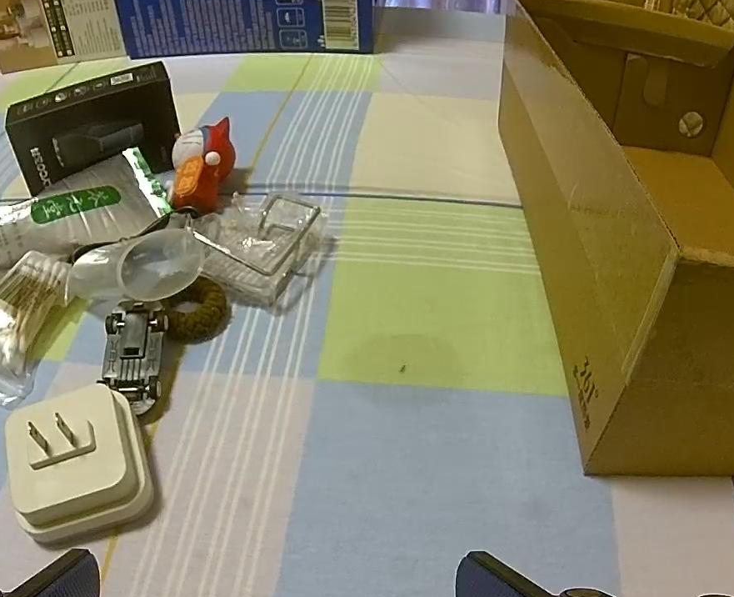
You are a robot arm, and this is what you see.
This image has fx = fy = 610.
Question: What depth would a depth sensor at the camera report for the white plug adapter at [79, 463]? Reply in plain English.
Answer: In this image, the depth of the white plug adapter at [79, 463] is roughly 0.238 m.

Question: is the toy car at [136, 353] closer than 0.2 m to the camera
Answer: Nope

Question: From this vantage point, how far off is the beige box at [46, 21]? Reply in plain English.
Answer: The distance from the camera to the beige box at [46, 21] is 0.629 m.

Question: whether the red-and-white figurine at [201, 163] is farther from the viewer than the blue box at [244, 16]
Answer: Nope

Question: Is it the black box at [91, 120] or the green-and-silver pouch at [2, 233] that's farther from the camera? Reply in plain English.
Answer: Of the black box at [91, 120] and the green-and-silver pouch at [2, 233], the one farther from the camera is the black box.

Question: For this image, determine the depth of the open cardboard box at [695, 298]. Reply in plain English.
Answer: The z-distance from the camera to the open cardboard box at [695, 298] is 0.201 m.

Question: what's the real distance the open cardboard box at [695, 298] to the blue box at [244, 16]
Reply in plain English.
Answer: From the open cardboard box at [695, 298] to the blue box at [244, 16] it is 0.571 m.

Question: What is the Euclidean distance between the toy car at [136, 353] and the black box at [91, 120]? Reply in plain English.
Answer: Going straight from the toy car at [136, 353] to the black box at [91, 120] covers 0.218 m.

